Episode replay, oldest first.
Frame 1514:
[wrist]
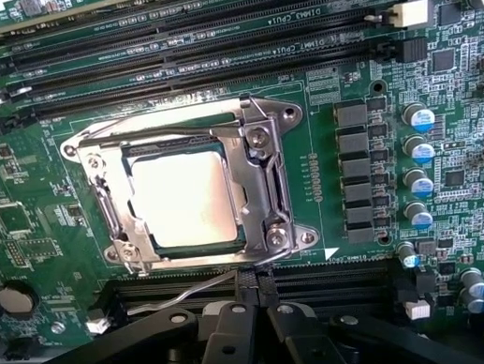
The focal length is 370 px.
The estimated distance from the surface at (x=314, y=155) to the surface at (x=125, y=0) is 3.4 inches.
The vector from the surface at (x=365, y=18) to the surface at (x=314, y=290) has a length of 4.6 inches.
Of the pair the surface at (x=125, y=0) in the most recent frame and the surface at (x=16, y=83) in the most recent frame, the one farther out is the surface at (x=16, y=83) in the most recent frame.
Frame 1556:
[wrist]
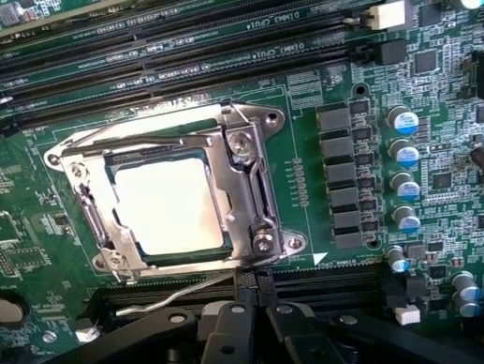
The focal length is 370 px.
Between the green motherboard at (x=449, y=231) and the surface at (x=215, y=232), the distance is 3.7 inches.
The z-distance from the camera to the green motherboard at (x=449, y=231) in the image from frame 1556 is 6.0 inches.
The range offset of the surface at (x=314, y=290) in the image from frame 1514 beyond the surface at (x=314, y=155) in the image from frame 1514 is 1.1 inches.
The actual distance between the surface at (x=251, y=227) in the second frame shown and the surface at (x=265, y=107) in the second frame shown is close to 2.0 inches.
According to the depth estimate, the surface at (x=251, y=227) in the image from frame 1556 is 6.1 inches from the camera.
